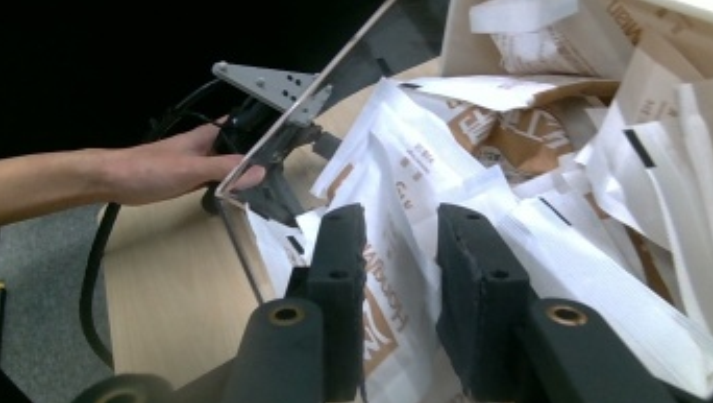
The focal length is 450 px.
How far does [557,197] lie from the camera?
11.5 centimetres

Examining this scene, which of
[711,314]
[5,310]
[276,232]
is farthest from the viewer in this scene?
[5,310]

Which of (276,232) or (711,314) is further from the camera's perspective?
(276,232)

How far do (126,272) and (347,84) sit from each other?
0.346m

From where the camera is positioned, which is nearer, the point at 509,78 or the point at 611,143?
the point at 611,143

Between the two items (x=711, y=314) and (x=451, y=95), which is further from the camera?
(x=451, y=95)

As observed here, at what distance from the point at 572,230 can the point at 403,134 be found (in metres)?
0.063

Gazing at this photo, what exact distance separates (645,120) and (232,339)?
31.5 centimetres

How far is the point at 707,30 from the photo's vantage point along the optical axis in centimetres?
12.3

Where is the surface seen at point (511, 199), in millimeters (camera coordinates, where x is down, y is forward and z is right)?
(-1, 116, 40)

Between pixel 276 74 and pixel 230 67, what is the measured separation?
1.55 inches

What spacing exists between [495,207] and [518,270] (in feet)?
0.115

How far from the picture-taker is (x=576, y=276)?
97mm

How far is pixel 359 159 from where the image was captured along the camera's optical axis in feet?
0.514

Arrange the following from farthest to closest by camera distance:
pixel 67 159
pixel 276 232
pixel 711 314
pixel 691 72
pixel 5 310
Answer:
pixel 5 310, pixel 67 159, pixel 276 232, pixel 691 72, pixel 711 314

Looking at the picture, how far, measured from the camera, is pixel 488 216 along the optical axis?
0.337 feet

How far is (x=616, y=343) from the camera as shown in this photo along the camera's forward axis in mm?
61

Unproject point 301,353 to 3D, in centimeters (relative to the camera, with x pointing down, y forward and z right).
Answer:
(2.1, 6.1, -0.8)

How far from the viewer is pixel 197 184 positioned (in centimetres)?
36.3

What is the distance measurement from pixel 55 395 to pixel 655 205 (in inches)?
56.10

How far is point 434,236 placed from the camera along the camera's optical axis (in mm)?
121

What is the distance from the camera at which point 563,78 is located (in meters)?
0.139

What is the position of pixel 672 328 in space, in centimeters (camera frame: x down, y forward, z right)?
(2.5, 8.6, 6.2)
